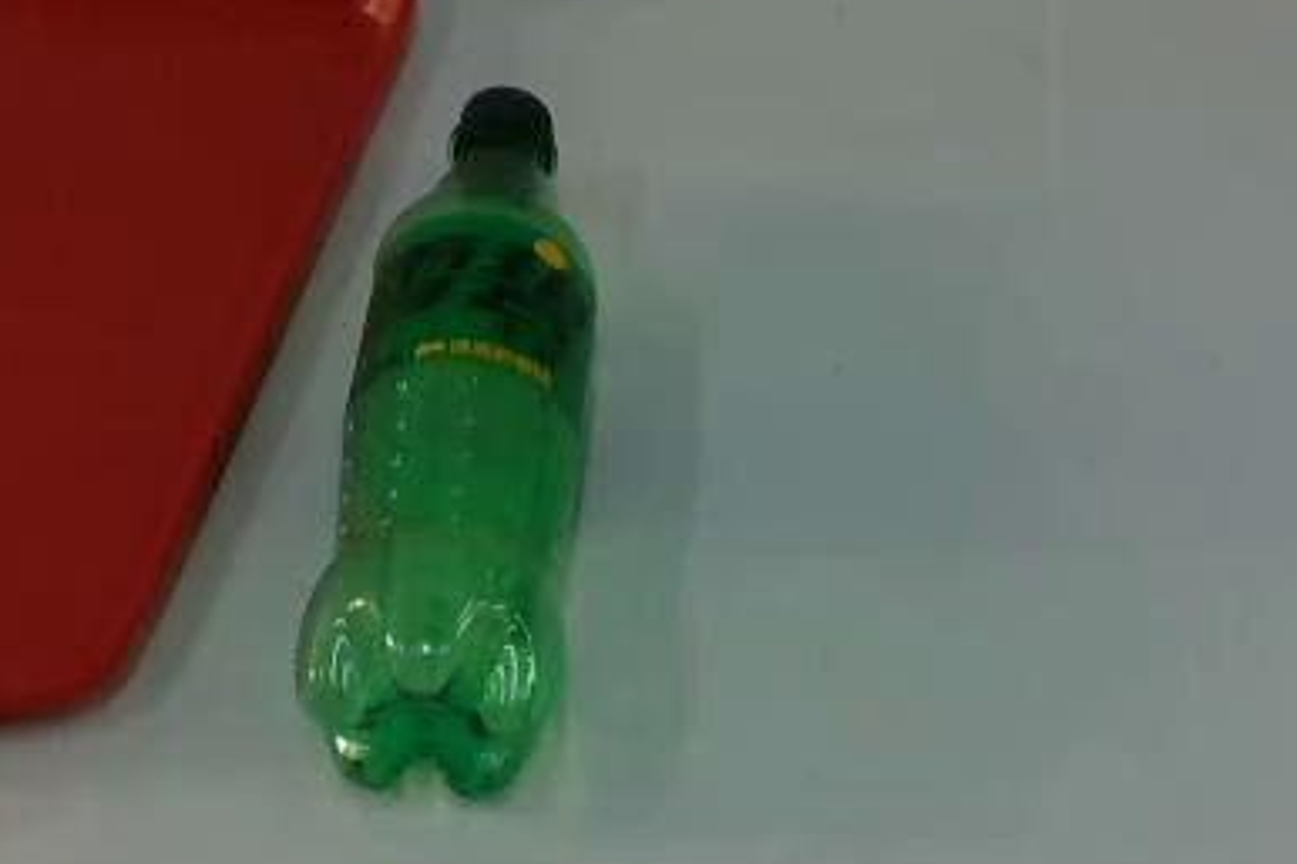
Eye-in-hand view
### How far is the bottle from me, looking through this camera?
Approximately 46.2 cm.

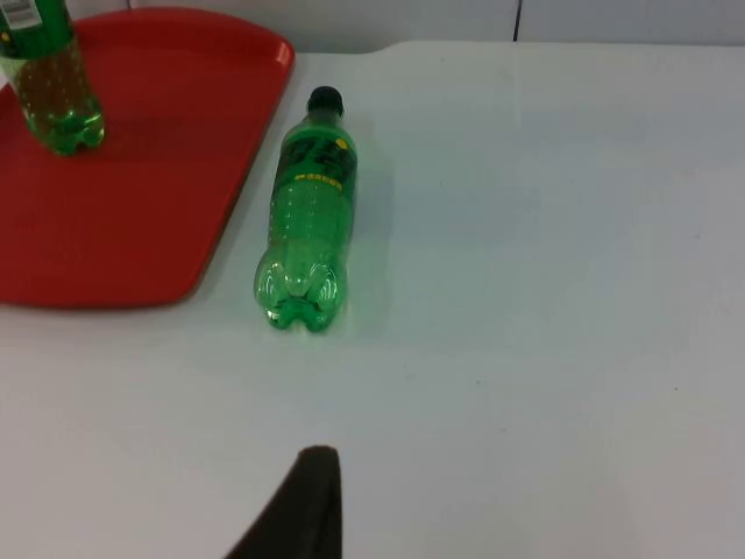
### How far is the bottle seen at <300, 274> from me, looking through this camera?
Approximately 46.3 cm.

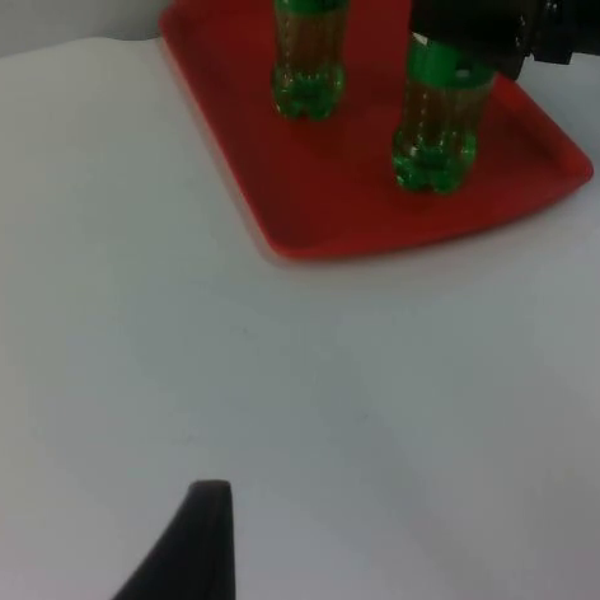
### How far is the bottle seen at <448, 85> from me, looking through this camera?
Approximately 51.2 cm.

